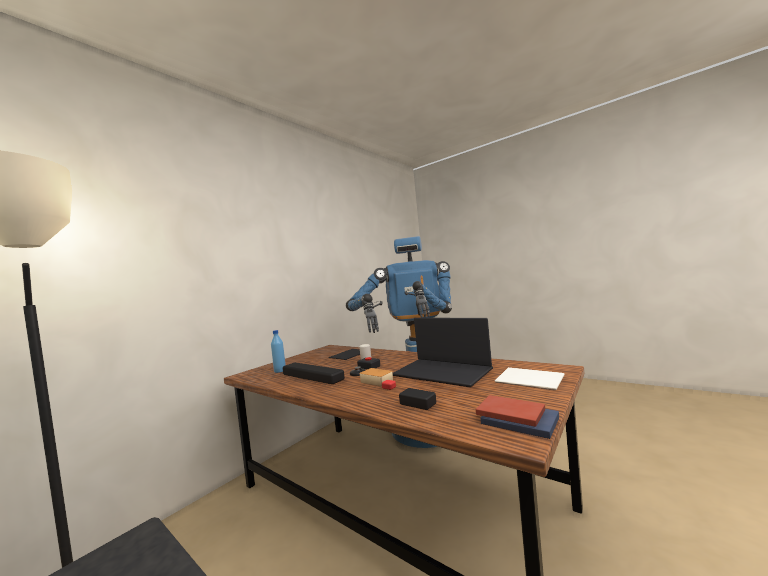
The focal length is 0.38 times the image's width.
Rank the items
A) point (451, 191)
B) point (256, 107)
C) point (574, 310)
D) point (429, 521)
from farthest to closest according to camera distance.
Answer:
point (451, 191) → point (574, 310) → point (256, 107) → point (429, 521)

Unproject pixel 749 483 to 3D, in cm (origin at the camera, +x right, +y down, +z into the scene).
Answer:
(193.7, 103.6, 166.3)

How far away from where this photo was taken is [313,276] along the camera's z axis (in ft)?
9.22

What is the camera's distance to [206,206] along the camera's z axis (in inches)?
83.91

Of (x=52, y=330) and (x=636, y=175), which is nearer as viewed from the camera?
(x=52, y=330)

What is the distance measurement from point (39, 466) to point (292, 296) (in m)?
1.63

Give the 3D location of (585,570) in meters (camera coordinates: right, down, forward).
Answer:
(0.831, 1.164, 1.294)

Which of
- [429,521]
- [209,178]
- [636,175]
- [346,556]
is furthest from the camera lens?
[636,175]

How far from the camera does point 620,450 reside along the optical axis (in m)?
2.05

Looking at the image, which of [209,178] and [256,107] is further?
[256,107]

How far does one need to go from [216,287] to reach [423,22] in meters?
2.07

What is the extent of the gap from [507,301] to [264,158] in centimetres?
296.3

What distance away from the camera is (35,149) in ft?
5.01

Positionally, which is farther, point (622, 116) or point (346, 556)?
point (622, 116)

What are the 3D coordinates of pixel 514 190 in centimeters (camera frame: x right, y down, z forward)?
(148.2, -110.7, 356.4)

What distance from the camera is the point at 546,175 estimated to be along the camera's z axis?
3353mm

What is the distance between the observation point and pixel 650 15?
75.16 inches

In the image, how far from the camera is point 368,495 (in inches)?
73.61

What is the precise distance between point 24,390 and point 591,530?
2729 mm

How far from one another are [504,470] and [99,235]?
2714 millimetres

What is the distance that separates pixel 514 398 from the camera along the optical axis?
4.203 feet

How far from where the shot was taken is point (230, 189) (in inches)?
89.24

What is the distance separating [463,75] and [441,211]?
192.1 cm
